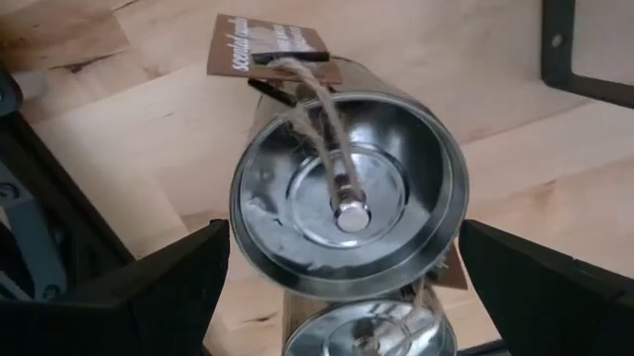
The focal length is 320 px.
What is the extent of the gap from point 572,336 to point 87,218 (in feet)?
0.732

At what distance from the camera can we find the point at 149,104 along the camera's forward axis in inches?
6.57

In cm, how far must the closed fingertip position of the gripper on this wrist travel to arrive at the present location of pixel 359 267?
1.3

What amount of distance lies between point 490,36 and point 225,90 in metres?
0.140

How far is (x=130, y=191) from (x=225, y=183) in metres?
0.056

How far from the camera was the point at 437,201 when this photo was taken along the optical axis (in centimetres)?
10.6

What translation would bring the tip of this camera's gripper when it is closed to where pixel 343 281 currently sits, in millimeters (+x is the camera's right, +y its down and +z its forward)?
(-2, 17, 5)

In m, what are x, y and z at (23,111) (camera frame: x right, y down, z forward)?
(-0.153, -0.036, 0.164)

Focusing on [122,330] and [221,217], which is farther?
[221,217]

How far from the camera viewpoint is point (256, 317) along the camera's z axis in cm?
24.5

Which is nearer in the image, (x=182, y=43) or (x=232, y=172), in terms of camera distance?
(x=182, y=43)

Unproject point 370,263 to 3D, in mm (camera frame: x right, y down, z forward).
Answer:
(18, 29, 114)

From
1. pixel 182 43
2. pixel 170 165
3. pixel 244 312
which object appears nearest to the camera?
pixel 182 43

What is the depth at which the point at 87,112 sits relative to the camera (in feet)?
0.546

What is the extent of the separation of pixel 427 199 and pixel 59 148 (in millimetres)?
192

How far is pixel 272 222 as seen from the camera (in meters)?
0.103

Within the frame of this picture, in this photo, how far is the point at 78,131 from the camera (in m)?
0.170

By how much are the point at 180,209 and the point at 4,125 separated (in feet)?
0.302

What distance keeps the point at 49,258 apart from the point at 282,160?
0.490 feet

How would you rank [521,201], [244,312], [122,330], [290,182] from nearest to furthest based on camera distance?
[122,330] → [290,182] → [521,201] → [244,312]

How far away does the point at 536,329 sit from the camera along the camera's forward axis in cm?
7.5

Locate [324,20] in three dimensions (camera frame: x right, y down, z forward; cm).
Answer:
(0.2, -7.8, 15.5)

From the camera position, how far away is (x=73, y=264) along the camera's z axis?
166 mm

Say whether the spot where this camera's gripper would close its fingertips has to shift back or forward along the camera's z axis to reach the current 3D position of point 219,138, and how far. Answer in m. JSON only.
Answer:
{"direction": "forward", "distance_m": 0.069}

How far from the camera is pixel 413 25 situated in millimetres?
159

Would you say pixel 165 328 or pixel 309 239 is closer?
pixel 165 328

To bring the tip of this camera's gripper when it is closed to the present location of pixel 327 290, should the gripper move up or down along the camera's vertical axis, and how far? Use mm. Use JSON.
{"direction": "down", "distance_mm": 19}
